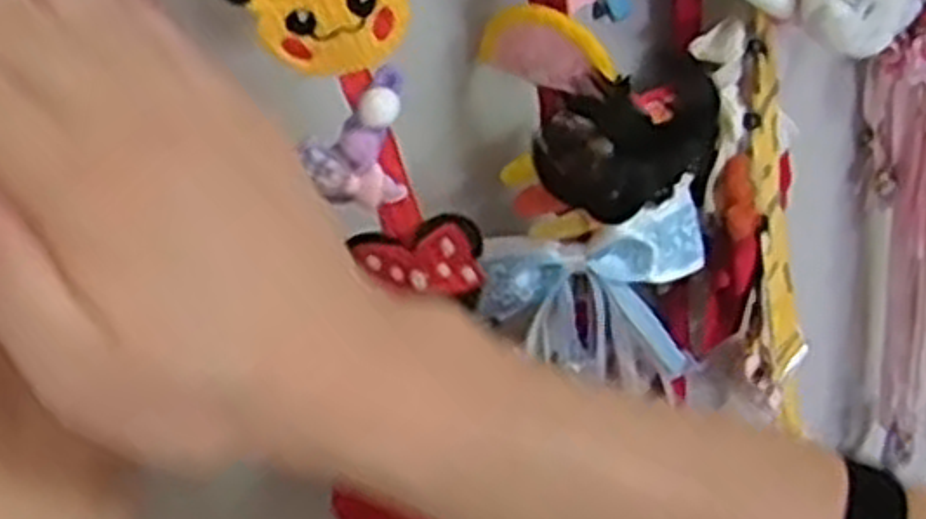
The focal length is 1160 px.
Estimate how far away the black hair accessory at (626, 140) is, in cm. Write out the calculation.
Opposite edges: (532, 140), (720, 139)
Physical size: about 7.3 cm
Apparent size = sqrt((720 - 532)^2 + (140 - 139)^2) = 188 px
Depth = focal length * physical size / apparent size = 1160 * 7.3 / 188 = 45.0 cm
